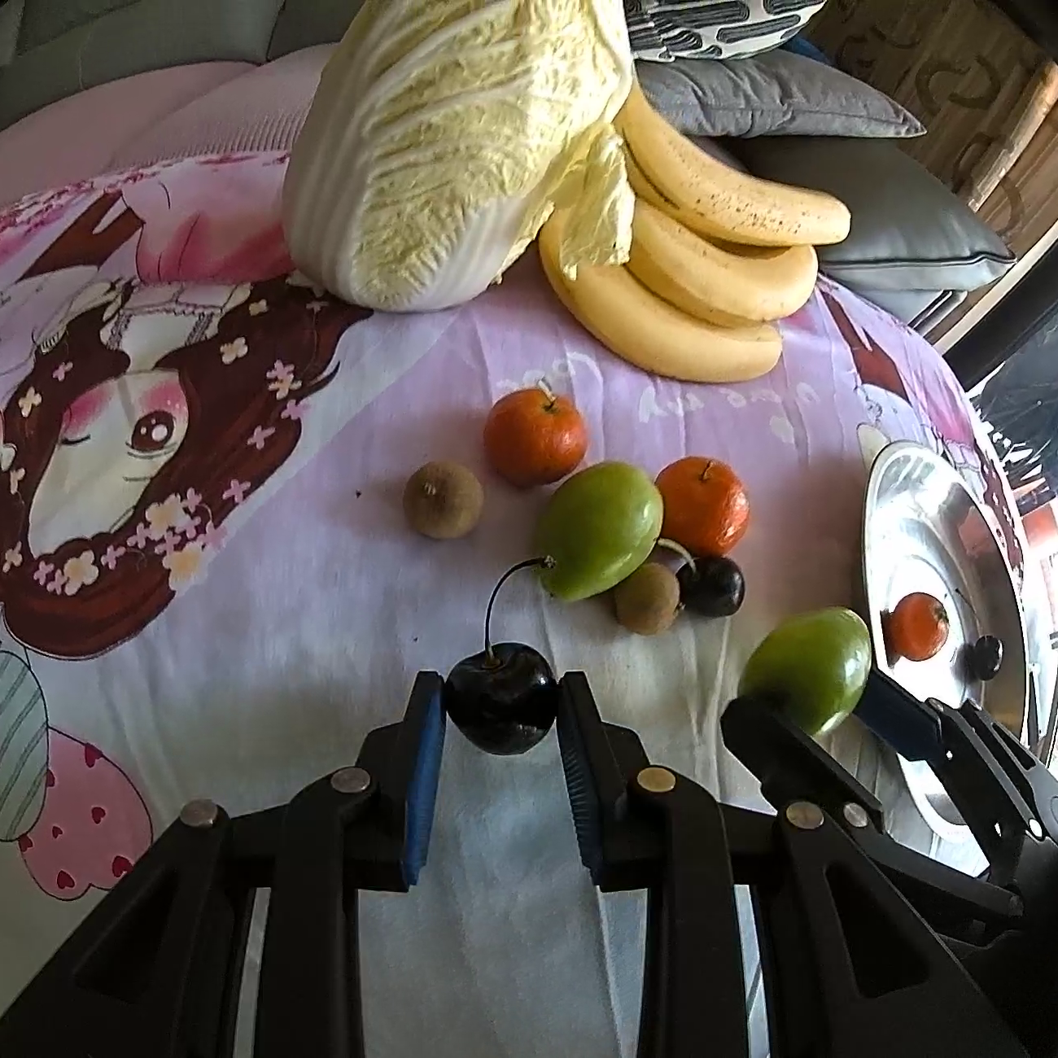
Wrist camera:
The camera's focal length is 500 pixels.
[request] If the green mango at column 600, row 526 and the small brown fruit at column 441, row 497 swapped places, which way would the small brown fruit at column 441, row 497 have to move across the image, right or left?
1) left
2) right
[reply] 2)
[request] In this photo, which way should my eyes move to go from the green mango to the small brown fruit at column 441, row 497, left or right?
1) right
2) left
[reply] 2)
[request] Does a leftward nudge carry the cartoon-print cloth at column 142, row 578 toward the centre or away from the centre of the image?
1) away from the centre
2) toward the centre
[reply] 1)
